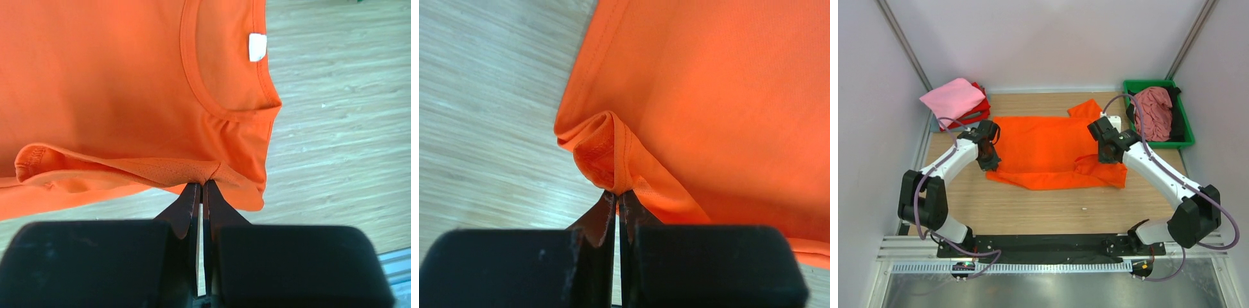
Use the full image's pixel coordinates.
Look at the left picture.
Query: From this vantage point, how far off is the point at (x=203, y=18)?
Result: 0.244 m
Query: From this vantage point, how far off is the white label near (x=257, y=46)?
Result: 0.256 m
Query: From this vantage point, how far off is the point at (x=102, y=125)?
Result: 0.259 m
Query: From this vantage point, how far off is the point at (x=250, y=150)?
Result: 0.281 m
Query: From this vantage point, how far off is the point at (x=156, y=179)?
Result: 0.154 m
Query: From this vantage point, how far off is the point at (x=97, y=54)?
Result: 0.239 m
